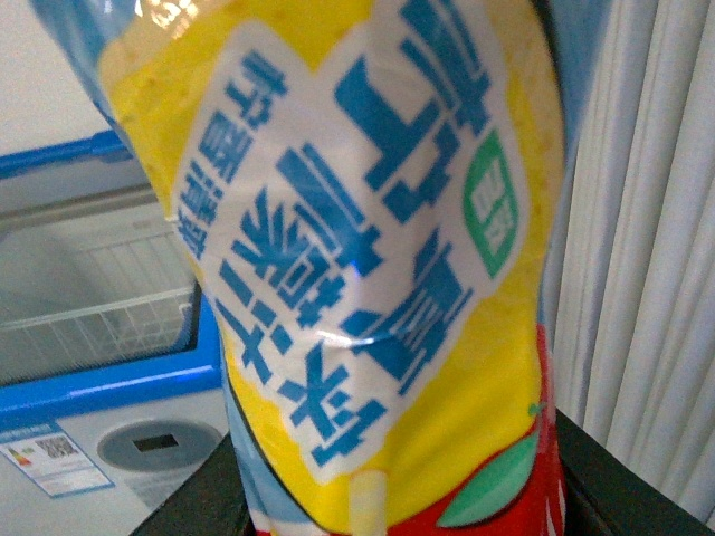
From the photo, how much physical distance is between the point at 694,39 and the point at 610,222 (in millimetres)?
163

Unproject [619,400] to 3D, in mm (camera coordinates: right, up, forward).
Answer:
(297, -144, 500)

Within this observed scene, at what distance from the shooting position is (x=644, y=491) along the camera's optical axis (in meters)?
0.064

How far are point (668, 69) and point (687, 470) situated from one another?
1.234 ft

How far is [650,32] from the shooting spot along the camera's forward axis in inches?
12.85

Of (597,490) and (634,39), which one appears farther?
(634,39)

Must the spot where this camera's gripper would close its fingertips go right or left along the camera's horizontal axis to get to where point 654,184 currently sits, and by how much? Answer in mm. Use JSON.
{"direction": "right", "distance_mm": 239}

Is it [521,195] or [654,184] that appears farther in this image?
[654,184]

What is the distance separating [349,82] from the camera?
4.9 centimetres

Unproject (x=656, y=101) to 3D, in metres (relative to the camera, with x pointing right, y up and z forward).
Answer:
(0.231, 0.133, 0.340)

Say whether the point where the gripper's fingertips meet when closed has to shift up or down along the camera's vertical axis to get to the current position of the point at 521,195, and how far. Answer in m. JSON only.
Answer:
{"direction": "up", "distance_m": 0.033}

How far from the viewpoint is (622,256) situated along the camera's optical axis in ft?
1.385

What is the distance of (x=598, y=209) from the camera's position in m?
0.425

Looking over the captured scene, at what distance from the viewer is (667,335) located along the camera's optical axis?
405mm

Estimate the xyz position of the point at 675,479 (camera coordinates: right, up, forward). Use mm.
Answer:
(328, -213, 455)

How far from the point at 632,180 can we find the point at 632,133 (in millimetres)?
39

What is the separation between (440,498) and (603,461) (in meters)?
0.029

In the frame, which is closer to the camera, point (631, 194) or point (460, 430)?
point (460, 430)

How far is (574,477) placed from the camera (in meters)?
0.067

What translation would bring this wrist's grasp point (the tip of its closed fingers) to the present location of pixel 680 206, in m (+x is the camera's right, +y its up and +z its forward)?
(0.249, 0.076, 0.250)

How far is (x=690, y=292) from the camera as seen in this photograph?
1.205 feet

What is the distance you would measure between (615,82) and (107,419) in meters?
0.522

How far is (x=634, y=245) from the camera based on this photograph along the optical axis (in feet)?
1.331

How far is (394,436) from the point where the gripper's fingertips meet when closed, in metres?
0.043

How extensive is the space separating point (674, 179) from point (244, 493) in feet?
1.326
